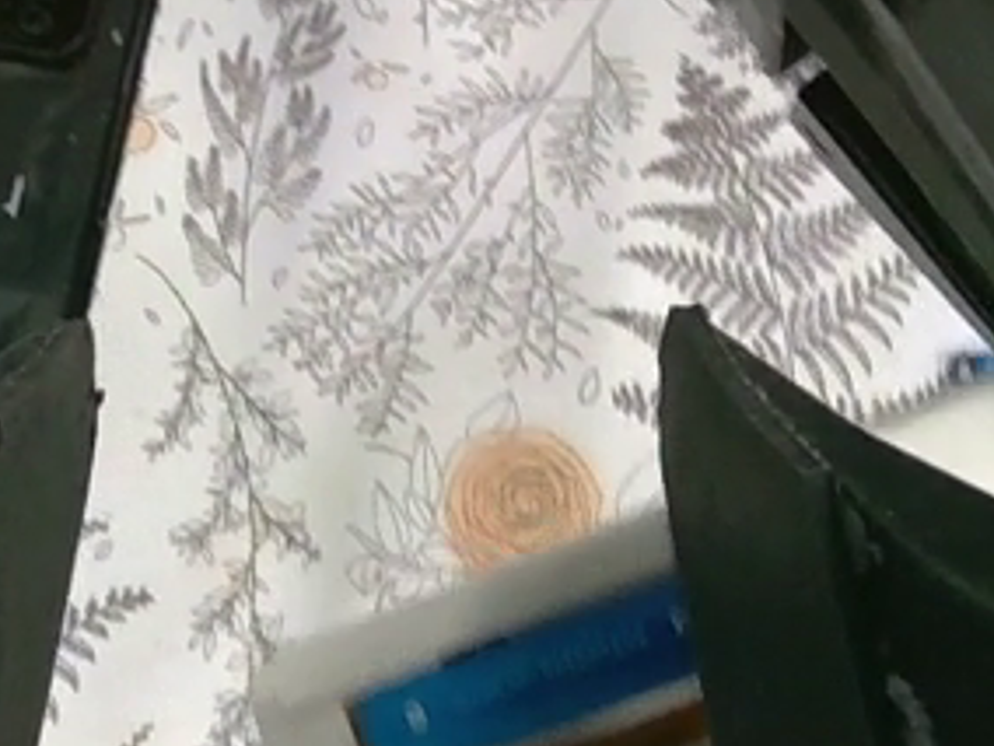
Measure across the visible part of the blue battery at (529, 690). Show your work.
Real span ≈ 1.1 cm
Edge pixels: (508, 634), (545, 733)
Span in pixels = √((545 - 508)² + (733 - 634)²) = 106 px
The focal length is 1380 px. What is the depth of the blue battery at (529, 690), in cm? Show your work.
Depth = focal length · real span / span in pixels = 1380 · 1.1 / 106 = 14.3 cm
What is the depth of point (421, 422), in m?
0.34
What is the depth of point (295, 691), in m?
0.15
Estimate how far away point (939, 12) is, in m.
0.13
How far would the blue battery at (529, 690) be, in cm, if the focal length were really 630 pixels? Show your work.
Depth = focal length · real span / span in pixels = 630 · 1.1 / 106 = 6.5 cm
